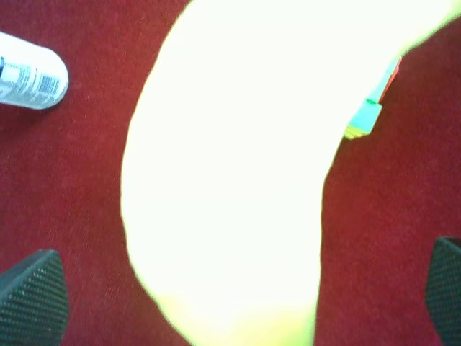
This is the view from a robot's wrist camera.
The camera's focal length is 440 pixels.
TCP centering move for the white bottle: Left: 0.145 m / up: 0.009 m.
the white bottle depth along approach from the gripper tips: 0.228 m.
